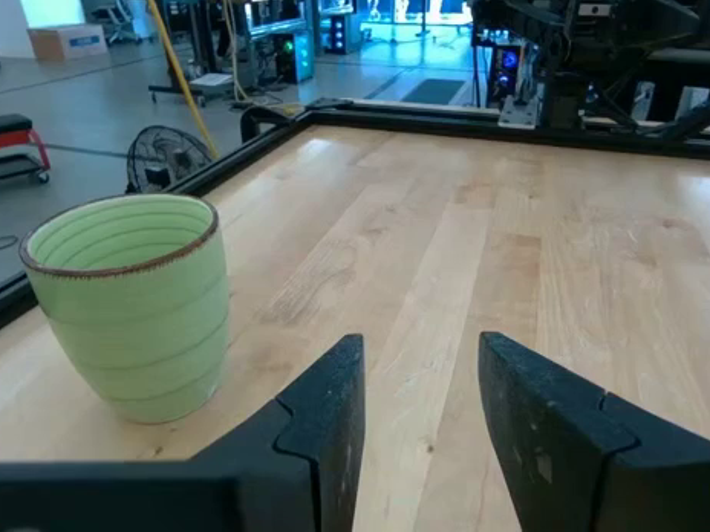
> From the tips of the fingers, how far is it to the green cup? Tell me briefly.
approx 6.0 inches
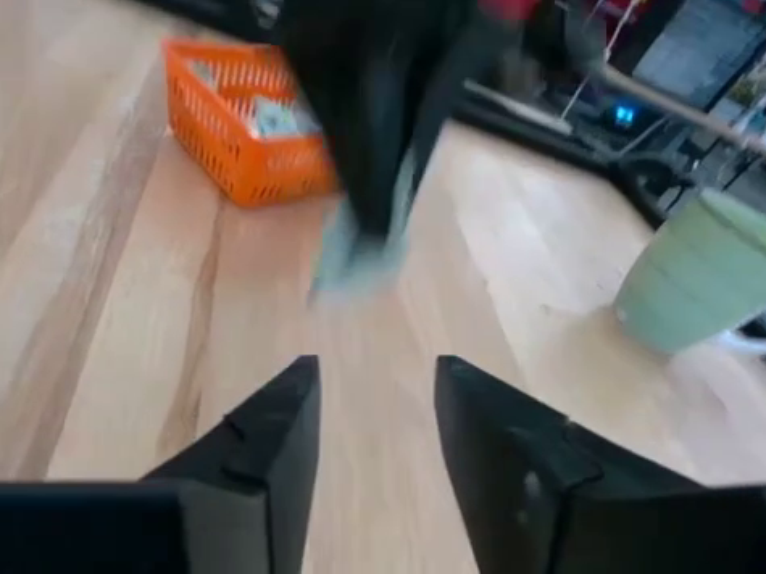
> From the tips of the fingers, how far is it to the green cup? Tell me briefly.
approx 13.4 inches
